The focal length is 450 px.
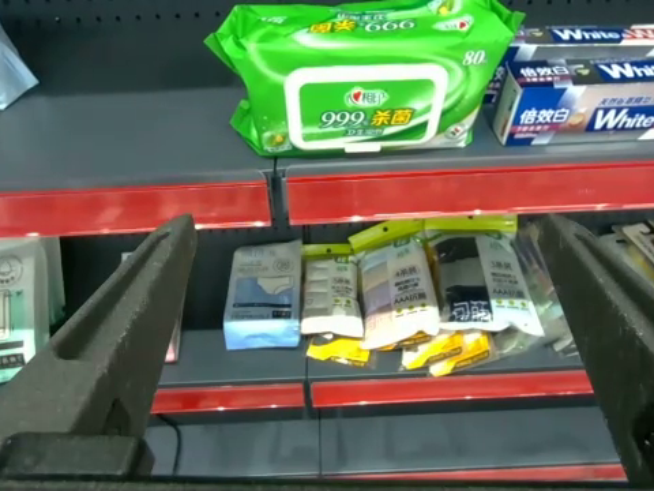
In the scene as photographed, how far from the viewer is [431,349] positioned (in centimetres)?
64.6

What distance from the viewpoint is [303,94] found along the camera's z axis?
0.31m

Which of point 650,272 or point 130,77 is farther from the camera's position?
point 650,272

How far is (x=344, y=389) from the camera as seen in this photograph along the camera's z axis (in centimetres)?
67.6

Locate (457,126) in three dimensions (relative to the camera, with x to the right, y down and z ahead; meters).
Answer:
(0.100, -0.092, 0.344)

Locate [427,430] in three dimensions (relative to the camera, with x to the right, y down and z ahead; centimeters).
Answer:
(20.4, 37.8, 91.3)

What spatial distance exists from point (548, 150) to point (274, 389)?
1.645ft

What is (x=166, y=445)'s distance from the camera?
0.97 metres

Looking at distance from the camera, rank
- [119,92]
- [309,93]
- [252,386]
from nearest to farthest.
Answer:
[309,93], [119,92], [252,386]

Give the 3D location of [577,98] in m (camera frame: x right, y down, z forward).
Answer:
(0.193, -0.113, 0.342)

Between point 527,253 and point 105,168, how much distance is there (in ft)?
2.02

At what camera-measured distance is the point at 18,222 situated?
14.66 inches

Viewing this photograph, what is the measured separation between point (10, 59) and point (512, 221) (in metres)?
0.69

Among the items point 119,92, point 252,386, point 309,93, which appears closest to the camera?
point 309,93

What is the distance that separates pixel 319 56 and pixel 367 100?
4.4cm

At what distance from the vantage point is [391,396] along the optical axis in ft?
2.24

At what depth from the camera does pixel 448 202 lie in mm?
364

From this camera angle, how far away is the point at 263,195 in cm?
35.9

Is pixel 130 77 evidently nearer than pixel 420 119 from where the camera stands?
No

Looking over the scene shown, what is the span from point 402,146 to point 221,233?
1.615 feet

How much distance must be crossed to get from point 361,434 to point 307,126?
29.96 inches

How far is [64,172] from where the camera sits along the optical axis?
368 millimetres

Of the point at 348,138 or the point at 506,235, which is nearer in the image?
the point at 348,138
